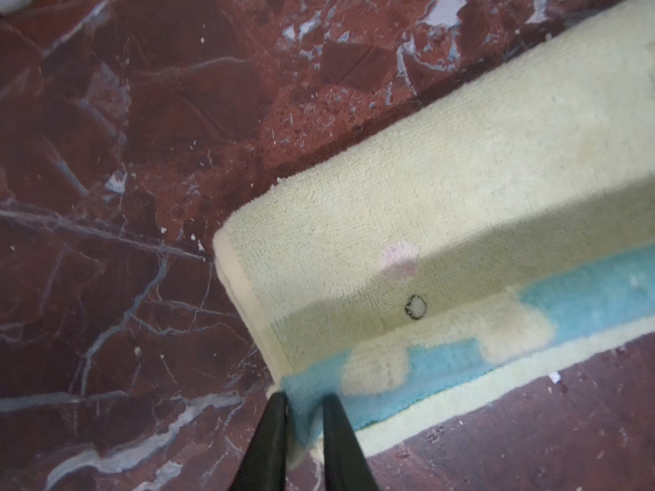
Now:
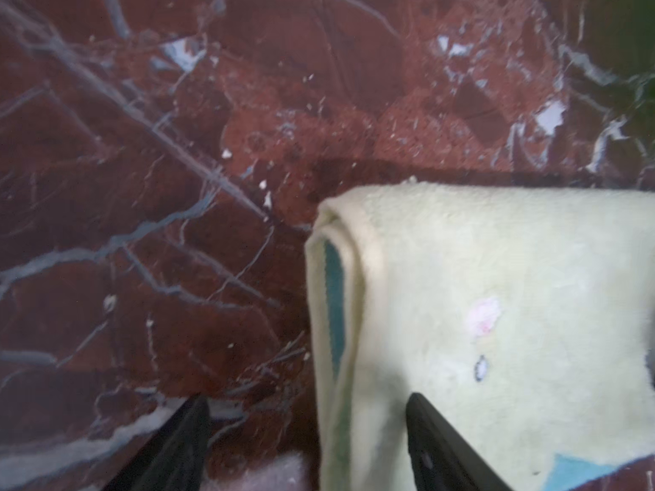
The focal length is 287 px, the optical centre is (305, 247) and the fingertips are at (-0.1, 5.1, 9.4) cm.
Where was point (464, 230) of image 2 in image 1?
[335, 198]
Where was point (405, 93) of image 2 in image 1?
[272, 101]
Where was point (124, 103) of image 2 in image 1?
[100, 233]
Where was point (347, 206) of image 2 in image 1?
[219, 237]
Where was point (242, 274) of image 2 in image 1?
[204, 304]
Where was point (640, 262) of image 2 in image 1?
[627, 101]
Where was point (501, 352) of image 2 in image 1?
[436, 283]
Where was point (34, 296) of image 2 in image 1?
[102, 361]
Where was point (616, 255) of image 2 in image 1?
[571, 116]
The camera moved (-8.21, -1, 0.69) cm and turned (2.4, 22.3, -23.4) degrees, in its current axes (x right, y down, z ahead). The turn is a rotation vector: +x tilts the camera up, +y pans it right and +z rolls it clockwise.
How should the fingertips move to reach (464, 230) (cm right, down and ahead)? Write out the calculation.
In image 1: (335, 198)
Lens distortion: small
Without the rotation = (335, 198) rotated by (-2.4, -22.3, 23.4) degrees = (240, 202)
Disparity in x = 240 - 464 = -224 px
Pixels from centre = 240 - 305 = -65 px
Depth = (focal length × move right - pixels from centre × move ahead) / disparity = (287 × (-8.21) - (-65) × 0.69) / (-224) = (-2356.27 - (-44.85)) / (-224) = -2311.42 / (-224) = 10.3 cm
Right of the camera = (x - centre x) × depth / focal length = (464 - 305) × 10.3 / 287 = 5.7 cm
Down from the camera = (y - centre y) × depth / focal length = (230 - 247) × 10.3 / 287 = -0.6 cm
Offset = (right, down, depth) - fingertips = (5.7, -0.6, 10.3) - (-0.1, 5.1, 9.4) = (5.8, -5.7, 0.9) cm
Between the fingers? no
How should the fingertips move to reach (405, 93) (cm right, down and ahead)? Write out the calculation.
In image 1: (272, 101)
Lens distortion: small
Without the rotation = (272, 101) rotated by (-2.4, -22.3, 23.4) degrees = (219, 80)
Disparity in x = 219 - 405 = -186 px
Pixels from centre = 219 - 305 = -86 px
Depth = (focal length × move right - pixels from centre × move ahead) / disparity = (287 × (-8.21) - (-86) × 0.69) / (-186) = (-2356.27 - (-59.34)) / (-186) = -2296.93 / (-186) = 12.3 cm
Right of the camera ≈ 4.3 cm
Down from the camera ≈ -6.2 cm
Offset = (right, down, depth) - fingertips = (4.3, -6.2, 12.3) - (-0.1, 5.1, 9.4) = (4.4, -11.3, 2.9) cm
Between the fingers? no
